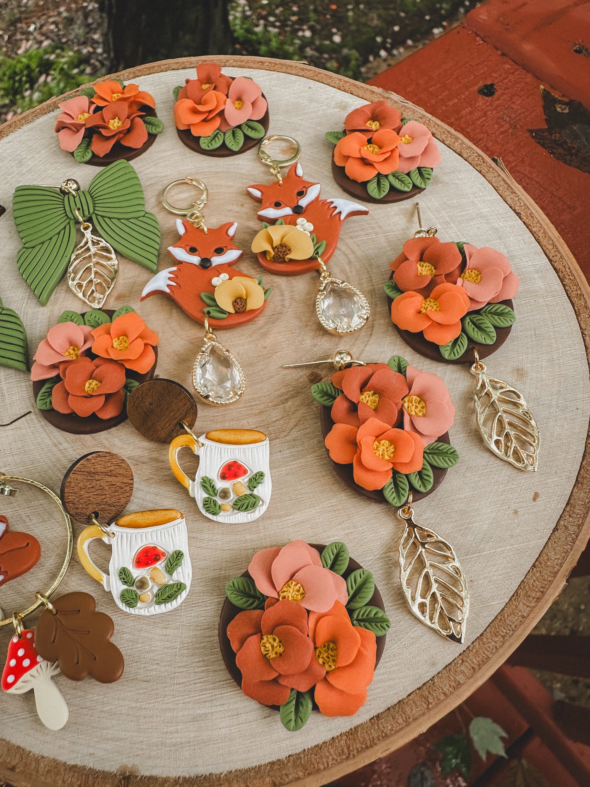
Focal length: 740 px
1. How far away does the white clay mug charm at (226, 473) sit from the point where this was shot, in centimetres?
17.3 centimetres
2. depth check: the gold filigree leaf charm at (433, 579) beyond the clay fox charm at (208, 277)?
No
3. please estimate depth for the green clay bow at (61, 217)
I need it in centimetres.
20.6 centimetres
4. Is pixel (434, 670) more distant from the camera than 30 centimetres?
No
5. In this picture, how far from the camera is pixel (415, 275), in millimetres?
189 millimetres
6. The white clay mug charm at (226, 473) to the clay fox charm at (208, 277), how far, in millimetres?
55 millimetres
